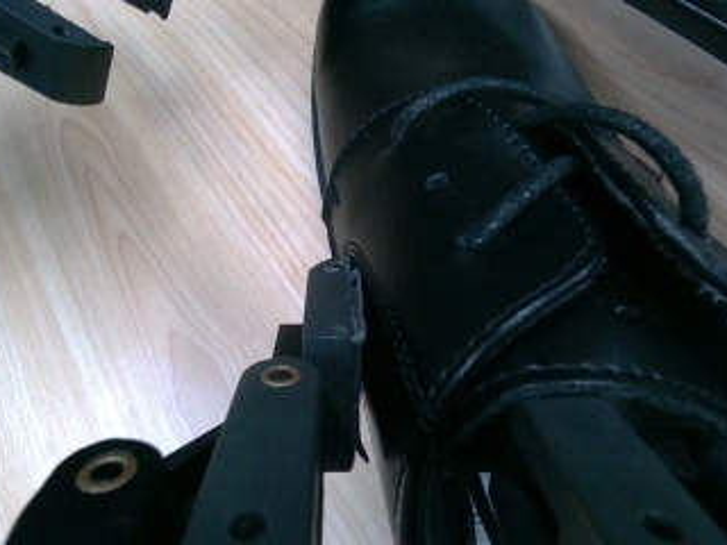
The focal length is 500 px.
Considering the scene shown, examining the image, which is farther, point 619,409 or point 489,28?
point 489,28

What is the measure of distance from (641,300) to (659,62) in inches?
6.18

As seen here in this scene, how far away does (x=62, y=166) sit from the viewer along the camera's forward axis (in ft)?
0.830

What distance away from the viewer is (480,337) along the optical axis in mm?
74

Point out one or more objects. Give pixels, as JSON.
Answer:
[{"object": "black laces", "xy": [541, 173]}]

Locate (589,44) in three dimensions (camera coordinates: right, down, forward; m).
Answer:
(0.090, -0.091, 0.199)

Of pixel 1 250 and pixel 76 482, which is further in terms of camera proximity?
pixel 1 250

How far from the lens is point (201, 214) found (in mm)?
221

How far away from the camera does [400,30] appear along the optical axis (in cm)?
14.5

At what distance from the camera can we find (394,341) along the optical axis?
84 millimetres

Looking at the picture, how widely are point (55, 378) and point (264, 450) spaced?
0.203 m

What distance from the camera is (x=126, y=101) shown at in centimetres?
25.5

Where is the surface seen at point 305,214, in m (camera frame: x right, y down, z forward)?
(-0.024, -0.024, 0.207)

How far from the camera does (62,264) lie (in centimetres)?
23.3

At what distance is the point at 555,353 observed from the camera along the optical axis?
7.1 centimetres

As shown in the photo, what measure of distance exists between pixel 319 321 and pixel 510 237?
0.113ft

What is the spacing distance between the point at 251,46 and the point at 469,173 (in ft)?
0.641
